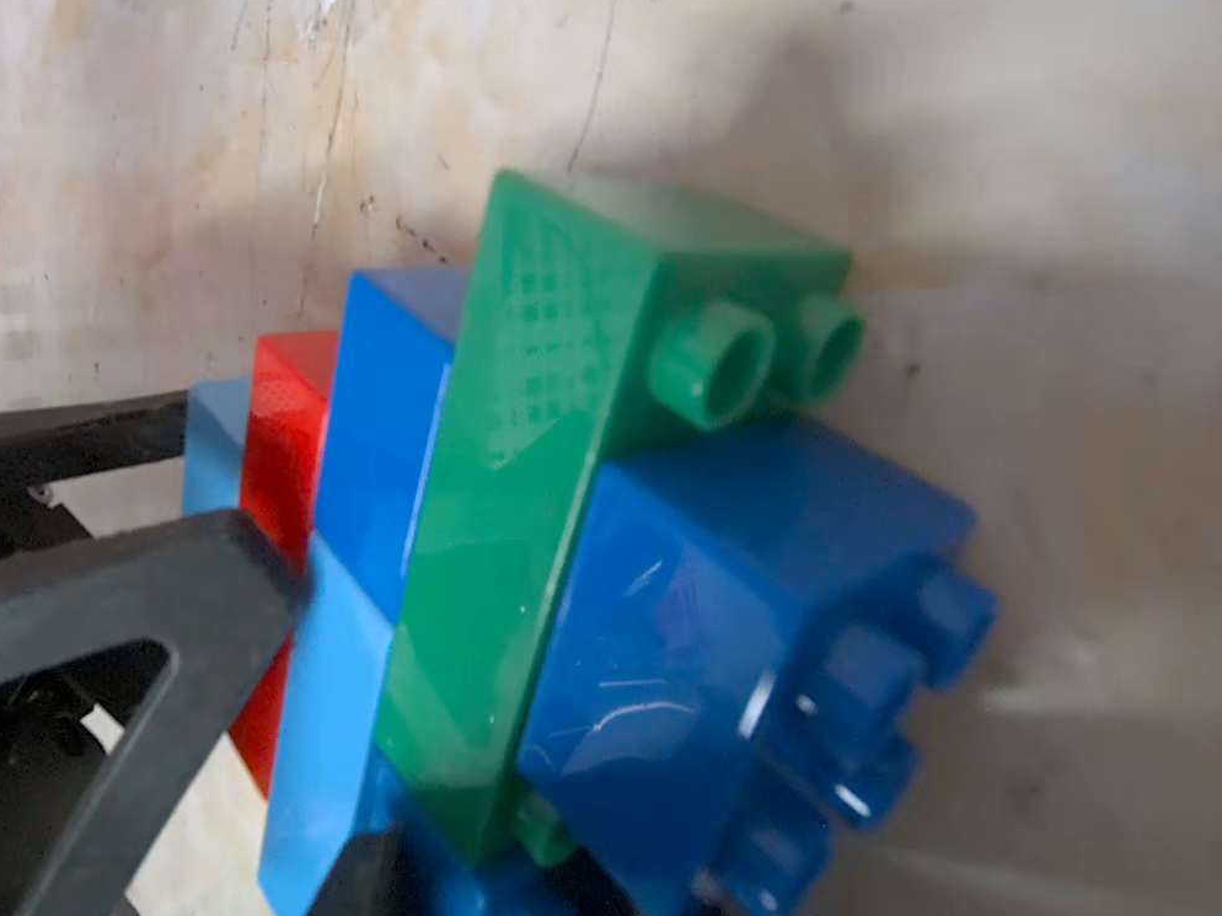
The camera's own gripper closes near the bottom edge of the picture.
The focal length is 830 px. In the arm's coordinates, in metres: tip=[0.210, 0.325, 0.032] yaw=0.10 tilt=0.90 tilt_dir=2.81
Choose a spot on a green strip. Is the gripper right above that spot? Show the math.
Green strip: at (542, 491)
Going straight down, the gripper lands at: (506, 897)
Gap right in the picture ≈ 0.015 m
Gap up in the picture ≈ 0.048 m
Picture right, in the arm's axes = (cos(yaw), sin(yaw)) = (cos(0.10), sin(0.10)) = (0.995, 0.100)
Picture up, in the arm's axes = (-sin(yaw), cos(yaw)) = (-0.100, 0.995)
Move = gap right * picture right + gap up * picture up = 0.015 * (0.995, 0.100) + 0.048 * (-0.100, 0.995) = (0.010, 0.049) m
New position = tip + move = (0.210, 0.325) + (0.010, 0.049) = (0.220, 0.374) m
Distance to move = sqrt(0.010^2 + 0.049^2) = 0.050 m
Lined up (within 0.02 m)? 0.050 >= 0.02, so no
